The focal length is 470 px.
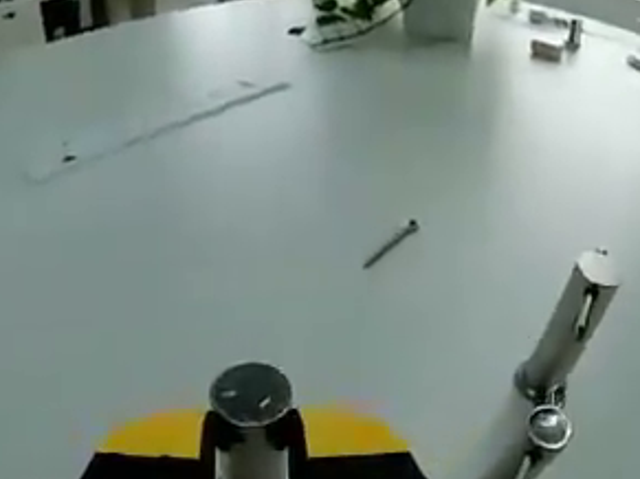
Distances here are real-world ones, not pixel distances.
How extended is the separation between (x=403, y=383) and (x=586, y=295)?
8.3 centimetres

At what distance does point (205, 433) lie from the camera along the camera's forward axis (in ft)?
0.322

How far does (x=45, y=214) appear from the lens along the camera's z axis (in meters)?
0.271

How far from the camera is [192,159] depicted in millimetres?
343

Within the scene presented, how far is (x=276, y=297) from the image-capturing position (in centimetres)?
22.7

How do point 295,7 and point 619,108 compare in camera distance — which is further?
point 295,7

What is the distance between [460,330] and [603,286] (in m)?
0.083

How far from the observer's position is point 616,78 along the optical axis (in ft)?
2.249

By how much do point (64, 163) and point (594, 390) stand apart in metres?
0.388

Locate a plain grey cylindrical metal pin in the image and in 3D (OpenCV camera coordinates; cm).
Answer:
[251,444], at (-1.5, 4.9, 10.3)

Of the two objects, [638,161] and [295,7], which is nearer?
[638,161]

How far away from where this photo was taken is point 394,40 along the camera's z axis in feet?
2.378

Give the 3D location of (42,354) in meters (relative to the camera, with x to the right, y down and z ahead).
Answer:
(-0.124, 0.056, 0.181)

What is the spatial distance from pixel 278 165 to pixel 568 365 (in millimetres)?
241

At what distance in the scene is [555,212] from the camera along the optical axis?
0.305 metres

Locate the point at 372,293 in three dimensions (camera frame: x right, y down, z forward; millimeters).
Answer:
(27, 27, 233)

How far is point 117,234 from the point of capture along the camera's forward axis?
259 mm

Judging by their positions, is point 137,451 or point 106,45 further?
point 106,45
